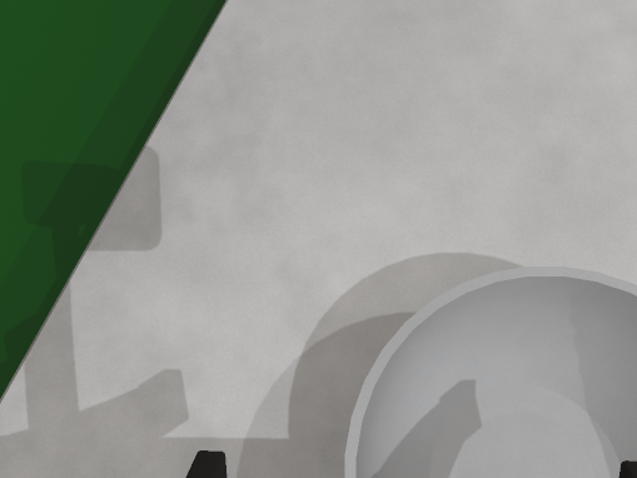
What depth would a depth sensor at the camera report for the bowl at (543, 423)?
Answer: The range from the camera to the bowl at (543, 423) is 203 mm.
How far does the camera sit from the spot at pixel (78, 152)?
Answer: From the lens, the spot at pixel (78, 152) is about 493 mm away.
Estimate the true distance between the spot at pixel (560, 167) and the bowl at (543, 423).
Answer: The distance of the spot at pixel (560, 167) from the bowl at (543, 423) is about 98 mm.
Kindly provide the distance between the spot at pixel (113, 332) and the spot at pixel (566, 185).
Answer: The spot at pixel (566, 185) lies at a distance from the spot at pixel (113, 332) of about 175 mm.
